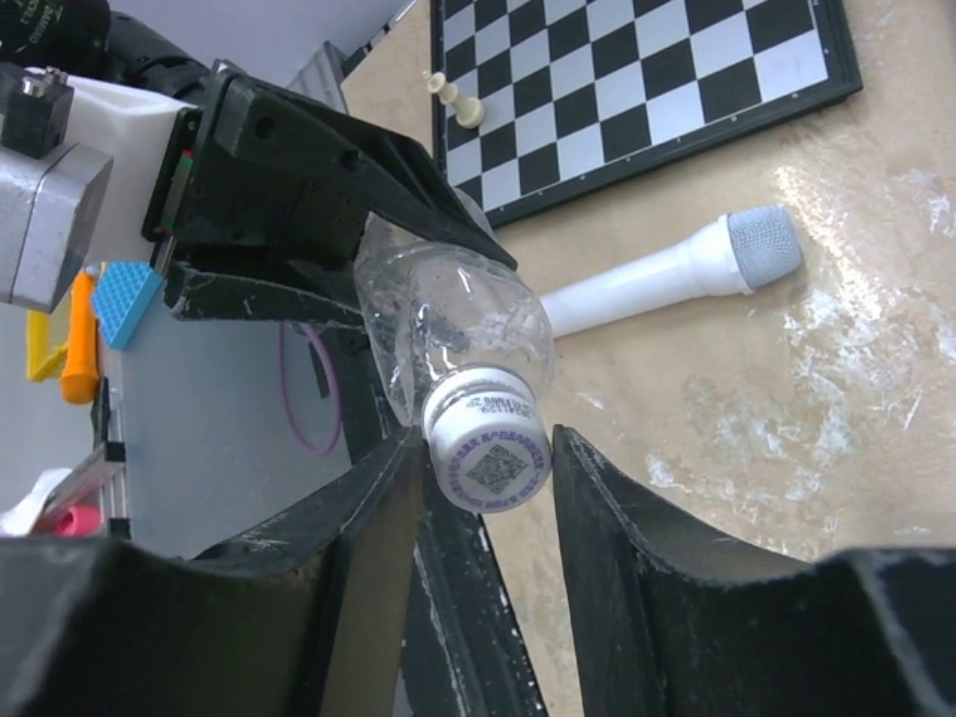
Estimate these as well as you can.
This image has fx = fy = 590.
If a reach ended at the white cap at (489, 448) instead of the white microphone at (672, 277), which way must the arm go to fix it, left or right?
[A] left [B] right
[B]

If a banner gradually covered the image from the bottom up, which of the white cap at (489, 448) or the white microphone at (672, 277) would be hidden first?
[A] the white microphone [B] the white cap
[B]

If this were one lens of a stereo pair, which would show the smaller disparity between left and right images: the white microphone at (672, 277) or the white cap at (489, 448)?
[A] the white cap [B] the white microphone
[B]

As a shutter curtain closes across the frame starting from the left, which is hidden last, the white cap at (489, 448) or the white microphone at (672, 277)?
[A] the white microphone [B] the white cap
[A]

Suppose one were moved onto the camera's line of sight to the other, both keeping their distances. Which of the white microphone at (672, 277) or the white cap at (489, 448) would be blocked?
[A] the white cap [B] the white microphone
[B]

